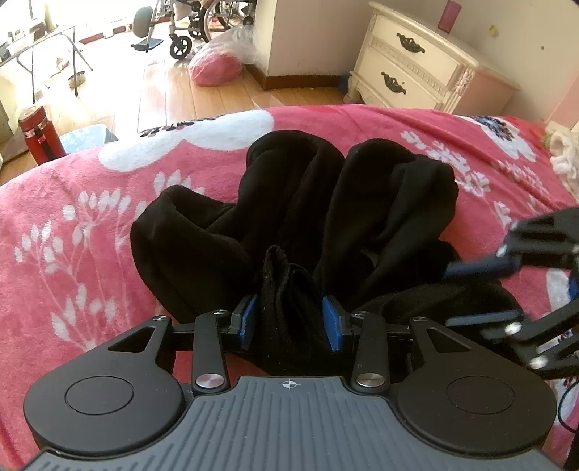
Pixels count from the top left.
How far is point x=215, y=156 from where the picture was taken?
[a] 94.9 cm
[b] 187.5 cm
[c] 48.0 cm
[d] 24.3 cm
[d]
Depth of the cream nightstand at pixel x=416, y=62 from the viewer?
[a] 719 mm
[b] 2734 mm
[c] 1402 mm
[a]
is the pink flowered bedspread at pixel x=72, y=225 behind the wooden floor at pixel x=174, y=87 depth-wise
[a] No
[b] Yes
[a]
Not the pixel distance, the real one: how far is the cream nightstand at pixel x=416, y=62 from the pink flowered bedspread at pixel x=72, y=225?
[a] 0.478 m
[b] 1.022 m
[b]
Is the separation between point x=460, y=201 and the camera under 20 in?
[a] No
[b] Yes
[b]
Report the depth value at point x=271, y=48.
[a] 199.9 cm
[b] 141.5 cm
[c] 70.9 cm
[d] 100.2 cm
[d]
